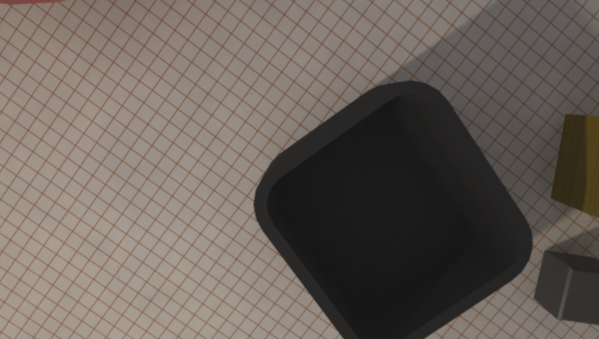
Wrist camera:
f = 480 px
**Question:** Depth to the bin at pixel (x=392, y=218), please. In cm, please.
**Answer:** 27 cm

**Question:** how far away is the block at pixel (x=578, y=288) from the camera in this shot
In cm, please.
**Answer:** 25 cm

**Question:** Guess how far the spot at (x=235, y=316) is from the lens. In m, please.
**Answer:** 0.29 m

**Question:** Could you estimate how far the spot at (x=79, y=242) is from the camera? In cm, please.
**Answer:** 28 cm

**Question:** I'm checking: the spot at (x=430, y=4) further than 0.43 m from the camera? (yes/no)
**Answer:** no

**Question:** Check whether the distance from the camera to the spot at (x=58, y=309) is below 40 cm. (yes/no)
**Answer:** yes

